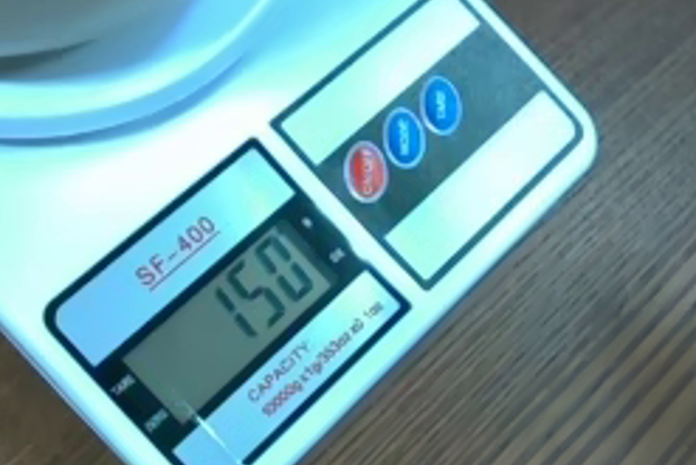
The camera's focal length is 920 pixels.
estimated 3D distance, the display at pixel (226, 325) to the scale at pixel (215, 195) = 3.1 cm
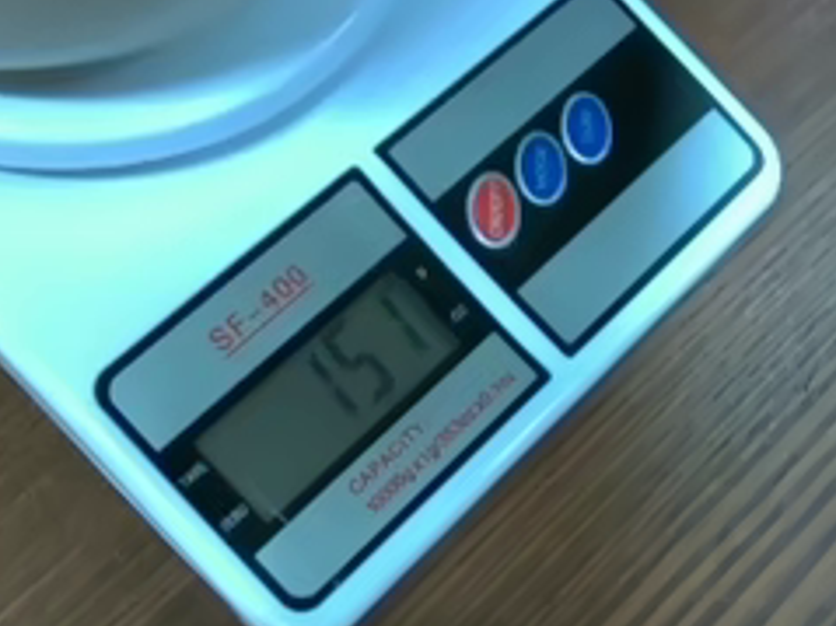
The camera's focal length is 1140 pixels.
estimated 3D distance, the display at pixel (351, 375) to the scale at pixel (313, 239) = 2.7 cm
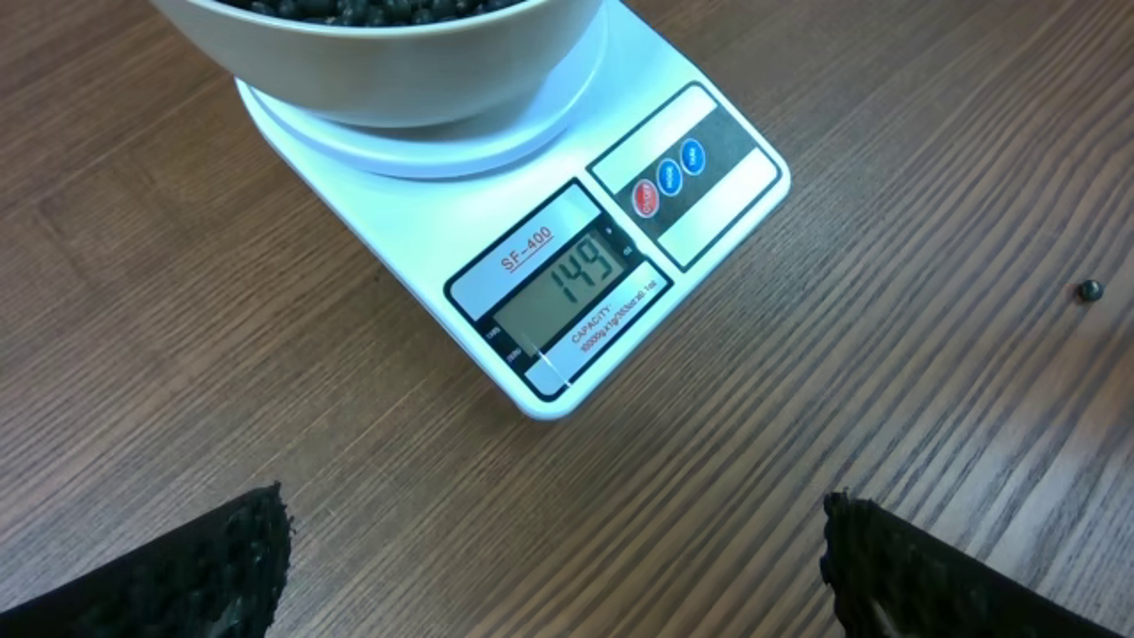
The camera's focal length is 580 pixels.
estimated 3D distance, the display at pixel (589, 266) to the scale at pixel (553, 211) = 2.4 cm
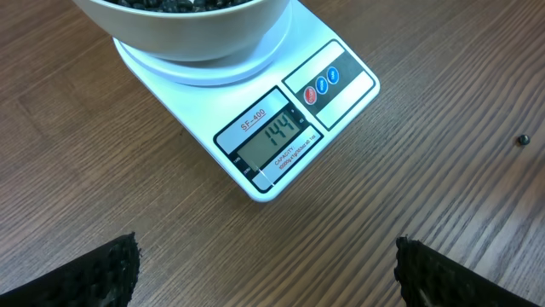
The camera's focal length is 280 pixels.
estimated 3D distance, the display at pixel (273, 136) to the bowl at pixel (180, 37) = 9.4 cm
